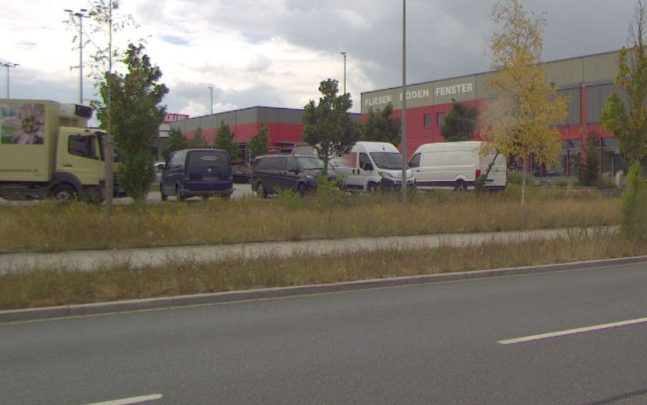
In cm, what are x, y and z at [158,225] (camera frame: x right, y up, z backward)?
(-350, -45, -1495)

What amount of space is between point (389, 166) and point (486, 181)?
4.99m

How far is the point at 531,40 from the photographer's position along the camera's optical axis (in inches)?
804

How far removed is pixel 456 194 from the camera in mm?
27563

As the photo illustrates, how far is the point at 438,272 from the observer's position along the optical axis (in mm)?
10104

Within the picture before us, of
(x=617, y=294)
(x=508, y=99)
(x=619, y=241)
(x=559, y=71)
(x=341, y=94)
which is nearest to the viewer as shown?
(x=617, y=294)

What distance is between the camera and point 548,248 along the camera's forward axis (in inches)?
472

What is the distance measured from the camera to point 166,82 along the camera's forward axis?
856 inches

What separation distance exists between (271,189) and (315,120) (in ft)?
9.58

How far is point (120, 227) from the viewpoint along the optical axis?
1489 centimetres

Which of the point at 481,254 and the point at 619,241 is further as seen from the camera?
the point at 619,241

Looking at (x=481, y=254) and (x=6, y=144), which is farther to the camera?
(x=6, y=144)

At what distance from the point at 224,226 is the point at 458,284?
8.50 m

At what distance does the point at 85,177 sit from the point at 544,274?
55.3ft

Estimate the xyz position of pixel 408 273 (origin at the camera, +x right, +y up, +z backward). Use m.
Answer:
(1.32, -1.04, -9.91)

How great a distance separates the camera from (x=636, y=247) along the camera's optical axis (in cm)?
1274

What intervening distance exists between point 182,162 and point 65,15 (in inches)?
364

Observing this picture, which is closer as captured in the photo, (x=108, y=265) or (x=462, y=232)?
(x=108, y=265)

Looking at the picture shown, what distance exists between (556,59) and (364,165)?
37306 millimetres

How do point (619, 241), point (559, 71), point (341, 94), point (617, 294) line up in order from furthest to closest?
point (559, 71)
point (341, 94)
point (619, 241)
point (617, 294)

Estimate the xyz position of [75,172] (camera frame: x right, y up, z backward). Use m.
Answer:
(-7.82, 0.96, -22.44)

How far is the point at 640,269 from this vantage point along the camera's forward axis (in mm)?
10412

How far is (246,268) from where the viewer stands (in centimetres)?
959
